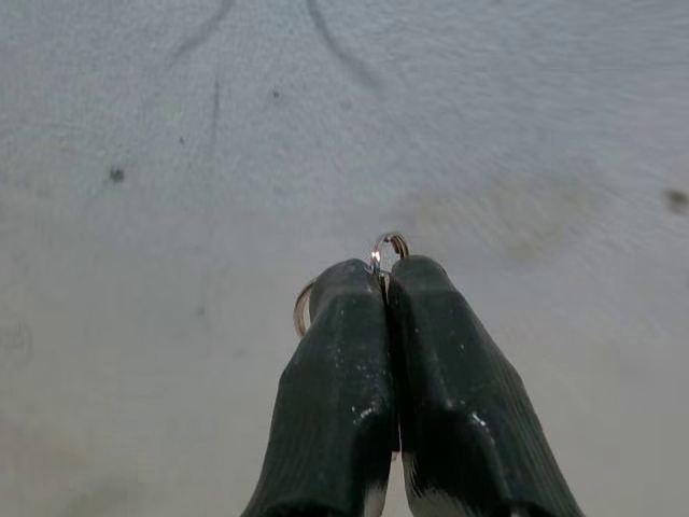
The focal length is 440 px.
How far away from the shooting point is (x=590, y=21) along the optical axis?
154 millimetres

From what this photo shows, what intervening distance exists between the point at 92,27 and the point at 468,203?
0.604 feet

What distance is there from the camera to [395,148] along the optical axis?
0.187 m

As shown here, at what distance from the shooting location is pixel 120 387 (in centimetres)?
27.6

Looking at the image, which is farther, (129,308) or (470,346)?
(129,308)

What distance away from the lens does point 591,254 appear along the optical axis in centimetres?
18.4

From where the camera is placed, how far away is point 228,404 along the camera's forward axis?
0.847 ft

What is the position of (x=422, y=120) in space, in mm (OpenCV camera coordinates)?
(33, -55, 180)

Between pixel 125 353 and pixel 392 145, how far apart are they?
201 millimetres

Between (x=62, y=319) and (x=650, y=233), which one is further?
(x=62, y=319)

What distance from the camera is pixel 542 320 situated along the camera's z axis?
19.9cm

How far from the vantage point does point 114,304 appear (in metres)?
0.252

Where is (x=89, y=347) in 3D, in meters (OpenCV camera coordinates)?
(-0.156, 0.058, 0.270)

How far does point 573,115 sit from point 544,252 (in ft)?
0.186

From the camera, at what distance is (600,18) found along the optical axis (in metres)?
0.153

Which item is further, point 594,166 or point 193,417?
point 193,417

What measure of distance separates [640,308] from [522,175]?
0.078 metres
